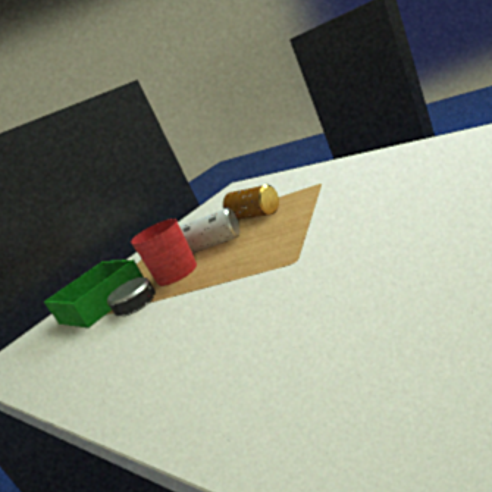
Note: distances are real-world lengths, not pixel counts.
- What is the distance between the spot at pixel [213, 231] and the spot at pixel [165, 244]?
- ~12.1 cm
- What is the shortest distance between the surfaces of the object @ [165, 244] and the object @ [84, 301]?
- ~2.8 cm
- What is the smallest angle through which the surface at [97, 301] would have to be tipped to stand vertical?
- ~0°
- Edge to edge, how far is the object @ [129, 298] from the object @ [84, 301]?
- ~1.4 cm
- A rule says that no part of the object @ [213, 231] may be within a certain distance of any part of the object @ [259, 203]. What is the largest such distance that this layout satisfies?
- ~3.5 cm
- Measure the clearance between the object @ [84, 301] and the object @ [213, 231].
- ~9.3 cm
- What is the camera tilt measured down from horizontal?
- ~19°
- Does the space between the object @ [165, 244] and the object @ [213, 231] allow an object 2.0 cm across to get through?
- no
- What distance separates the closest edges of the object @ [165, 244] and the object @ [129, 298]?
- ~1.5 cm
